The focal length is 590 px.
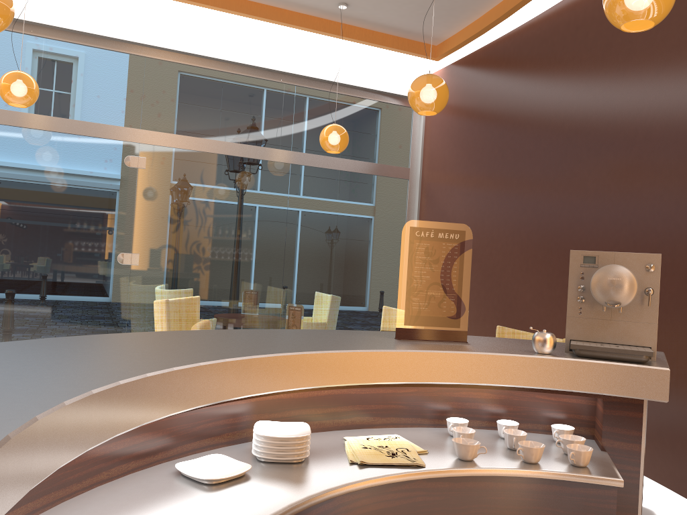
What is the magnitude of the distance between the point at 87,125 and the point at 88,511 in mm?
5497

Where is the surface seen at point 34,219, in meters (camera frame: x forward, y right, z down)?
(5.76, -2.99, -0.37)

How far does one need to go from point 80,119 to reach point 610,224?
4.96 m

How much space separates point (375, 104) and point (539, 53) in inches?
88.6

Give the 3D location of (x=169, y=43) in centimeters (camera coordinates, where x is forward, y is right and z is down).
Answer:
(616, -180, -222)

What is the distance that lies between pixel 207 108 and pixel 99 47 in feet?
3.91

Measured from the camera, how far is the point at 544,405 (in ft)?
6.53

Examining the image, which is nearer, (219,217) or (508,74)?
(508,74)

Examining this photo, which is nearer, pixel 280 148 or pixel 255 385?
pixel 255 385

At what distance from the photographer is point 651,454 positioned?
152 inches

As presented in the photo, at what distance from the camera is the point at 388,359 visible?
5.71 ft

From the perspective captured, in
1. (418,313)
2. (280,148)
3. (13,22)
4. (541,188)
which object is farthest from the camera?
(280,148)

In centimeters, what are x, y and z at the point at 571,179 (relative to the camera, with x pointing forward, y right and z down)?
(491, 189, -65)

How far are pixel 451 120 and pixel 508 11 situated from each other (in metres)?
1.47

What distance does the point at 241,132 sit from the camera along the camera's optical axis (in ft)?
21.5

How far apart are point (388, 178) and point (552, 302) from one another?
2.88 metres

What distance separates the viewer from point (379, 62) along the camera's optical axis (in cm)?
712

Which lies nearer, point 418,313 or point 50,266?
point 418,313

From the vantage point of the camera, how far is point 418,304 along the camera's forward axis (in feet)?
6.75

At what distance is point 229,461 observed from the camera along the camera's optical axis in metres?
1.47

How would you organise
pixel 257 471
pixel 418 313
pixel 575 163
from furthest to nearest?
1. pixel 575 163
2. pixel 418 313
3. pixel 257 471

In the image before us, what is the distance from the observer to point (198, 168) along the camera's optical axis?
637cm

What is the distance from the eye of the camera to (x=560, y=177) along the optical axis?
5.06 meters
